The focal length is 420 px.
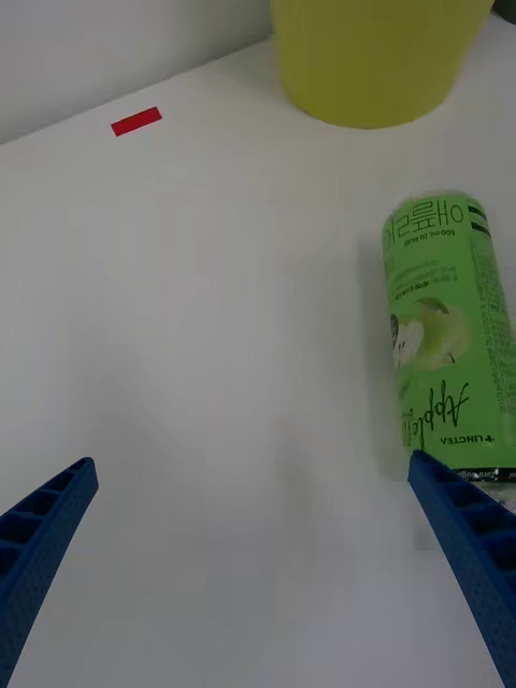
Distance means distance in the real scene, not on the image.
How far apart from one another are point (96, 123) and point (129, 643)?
0.420 metres

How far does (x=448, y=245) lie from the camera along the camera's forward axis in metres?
0.235

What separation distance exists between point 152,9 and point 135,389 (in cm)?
33.1

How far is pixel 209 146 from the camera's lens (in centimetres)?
37.3

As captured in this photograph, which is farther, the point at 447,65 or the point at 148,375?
the point at 447,65

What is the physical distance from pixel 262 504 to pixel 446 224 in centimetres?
19.6

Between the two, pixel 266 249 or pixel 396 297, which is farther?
pixel 266 249

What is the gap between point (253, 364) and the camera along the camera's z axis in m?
0.287

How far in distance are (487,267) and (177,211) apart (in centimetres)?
23.5

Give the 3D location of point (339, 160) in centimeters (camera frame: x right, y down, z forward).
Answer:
(6.9, -15.5, 35.2)

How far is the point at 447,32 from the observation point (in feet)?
0.961

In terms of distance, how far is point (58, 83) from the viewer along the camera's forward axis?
38.2cm

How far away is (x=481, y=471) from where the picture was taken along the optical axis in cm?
19.4

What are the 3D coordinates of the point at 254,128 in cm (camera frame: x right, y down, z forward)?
(-0.2, -19.5, 37.6)

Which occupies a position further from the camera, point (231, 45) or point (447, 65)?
point (231, 45)

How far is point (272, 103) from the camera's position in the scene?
0.386 m

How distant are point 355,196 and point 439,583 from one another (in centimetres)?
27.1

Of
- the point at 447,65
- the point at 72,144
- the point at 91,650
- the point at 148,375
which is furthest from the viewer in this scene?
the point at 72,144

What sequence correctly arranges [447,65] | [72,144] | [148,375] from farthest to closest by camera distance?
[72,144], [447,65], [148,375]

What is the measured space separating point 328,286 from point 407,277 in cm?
7.1

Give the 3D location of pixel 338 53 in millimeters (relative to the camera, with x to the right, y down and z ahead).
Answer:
(60, -215, 308)

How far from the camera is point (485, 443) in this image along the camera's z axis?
0.194 metres

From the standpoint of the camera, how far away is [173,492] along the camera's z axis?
0.855 ft
